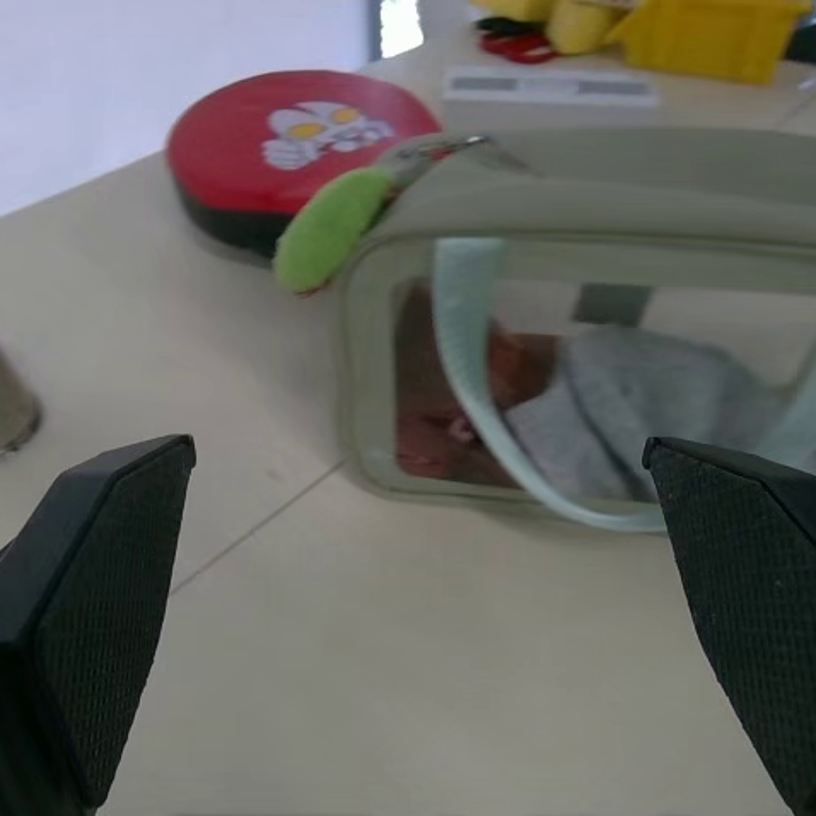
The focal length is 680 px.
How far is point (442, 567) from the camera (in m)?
0.316
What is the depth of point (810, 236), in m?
0.220
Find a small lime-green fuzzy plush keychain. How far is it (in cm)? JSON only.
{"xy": [316, 243], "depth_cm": 24.6}
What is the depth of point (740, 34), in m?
0.669
